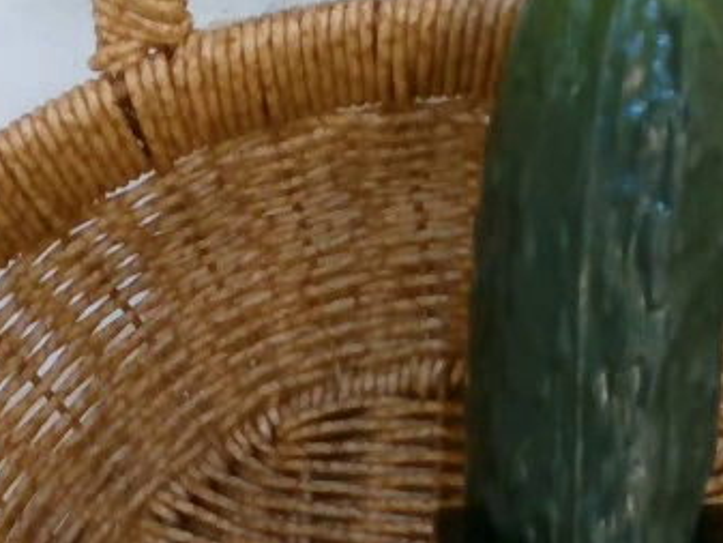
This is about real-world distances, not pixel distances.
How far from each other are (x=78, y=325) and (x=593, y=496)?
13.4 cm

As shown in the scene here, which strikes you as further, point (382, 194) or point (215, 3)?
point (215, 3)

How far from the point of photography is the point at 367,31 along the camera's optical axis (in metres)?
0.234

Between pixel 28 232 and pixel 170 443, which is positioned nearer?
pixel 28 232

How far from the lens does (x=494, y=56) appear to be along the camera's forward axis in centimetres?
23.5

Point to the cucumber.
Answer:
[606, 335]

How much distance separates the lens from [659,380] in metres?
0.168

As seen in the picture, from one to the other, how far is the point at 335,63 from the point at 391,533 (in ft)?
0.314

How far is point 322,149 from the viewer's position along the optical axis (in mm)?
254

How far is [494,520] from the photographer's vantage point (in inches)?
6.75

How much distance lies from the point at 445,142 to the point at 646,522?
10.7cm

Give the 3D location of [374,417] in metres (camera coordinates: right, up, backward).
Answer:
(0.003, -0.031, -0.274)

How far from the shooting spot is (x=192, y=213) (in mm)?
260

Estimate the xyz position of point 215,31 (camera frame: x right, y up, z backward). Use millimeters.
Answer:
(-26, 43, -238)

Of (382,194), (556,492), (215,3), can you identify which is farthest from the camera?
(215,3)

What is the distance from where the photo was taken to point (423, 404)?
27.2 centimetres

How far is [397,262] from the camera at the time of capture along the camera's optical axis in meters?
0.272

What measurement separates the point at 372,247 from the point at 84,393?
2.66 inches
